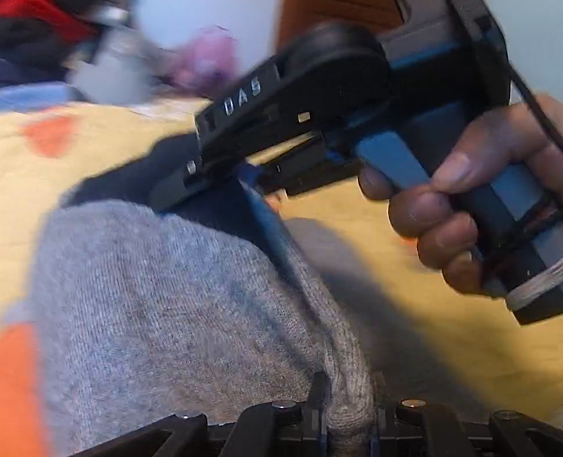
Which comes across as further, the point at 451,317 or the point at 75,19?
the point at 75,19

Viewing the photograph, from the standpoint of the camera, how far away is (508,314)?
308mm

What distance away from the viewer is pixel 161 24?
2.109 meters

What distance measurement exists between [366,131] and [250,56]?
234.7 cm

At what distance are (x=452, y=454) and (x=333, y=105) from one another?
0.431ft

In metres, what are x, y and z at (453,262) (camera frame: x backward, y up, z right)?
(-0.177, -0.014, 0.074)

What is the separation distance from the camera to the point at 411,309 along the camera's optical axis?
304 millimetres

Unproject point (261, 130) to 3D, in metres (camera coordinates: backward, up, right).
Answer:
(-0.175, 0.040, -0.009)

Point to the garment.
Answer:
(167, 299)

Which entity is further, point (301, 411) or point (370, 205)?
point (370, 205)

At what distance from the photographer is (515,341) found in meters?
0.280

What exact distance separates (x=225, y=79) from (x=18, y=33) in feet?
3.554

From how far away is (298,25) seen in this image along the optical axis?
88.21 inches

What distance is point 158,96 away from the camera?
188.6 centimetres

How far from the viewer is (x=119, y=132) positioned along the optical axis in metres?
0.568

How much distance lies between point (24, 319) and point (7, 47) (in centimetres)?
153.5

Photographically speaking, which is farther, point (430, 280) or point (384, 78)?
point (430, 280)

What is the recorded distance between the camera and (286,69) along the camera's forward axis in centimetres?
15.2
